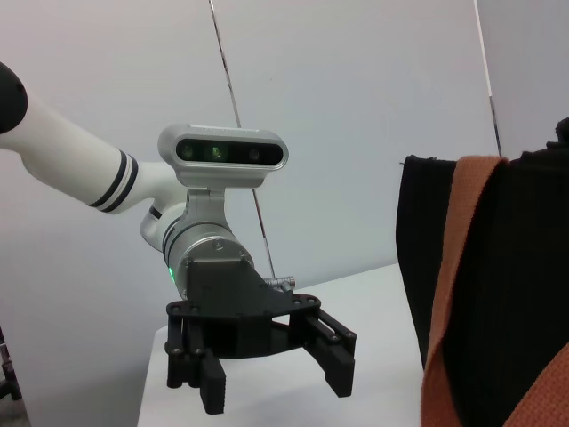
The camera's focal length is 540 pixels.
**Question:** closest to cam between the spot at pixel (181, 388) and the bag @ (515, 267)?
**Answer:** bag @ (515, 267)

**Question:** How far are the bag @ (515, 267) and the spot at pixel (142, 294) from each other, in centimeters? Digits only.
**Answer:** 67.9

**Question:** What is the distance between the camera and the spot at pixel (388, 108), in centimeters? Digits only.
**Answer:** 85.8

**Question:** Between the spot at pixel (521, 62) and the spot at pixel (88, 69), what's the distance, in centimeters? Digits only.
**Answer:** 63.7

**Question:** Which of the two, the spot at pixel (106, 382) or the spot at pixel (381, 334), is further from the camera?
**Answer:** spot at pixel (106, 382)

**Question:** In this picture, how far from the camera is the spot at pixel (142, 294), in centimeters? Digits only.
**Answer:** 81.2

